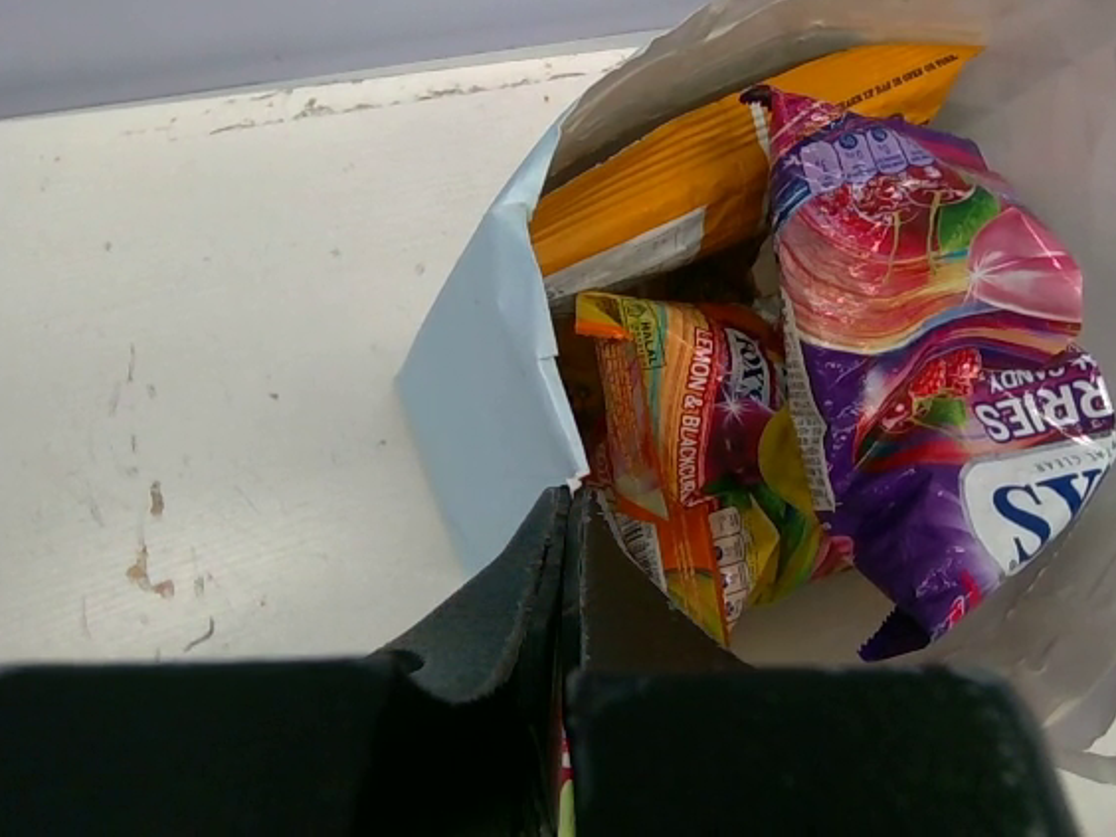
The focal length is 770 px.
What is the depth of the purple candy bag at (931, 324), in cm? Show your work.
Actual size ≈ 11.7 cm
Edge pixels: (884, 121), (994, 589)
Size in the image = sqrt((994 - 884)^2 + (589 - 121)^2) = 481 px
Distance = focal length * actual size / size in the image = 770 * 11.7 / 481 = 18.7 cm
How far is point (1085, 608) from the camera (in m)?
0.218
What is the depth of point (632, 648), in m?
0.076
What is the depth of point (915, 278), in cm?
18.3
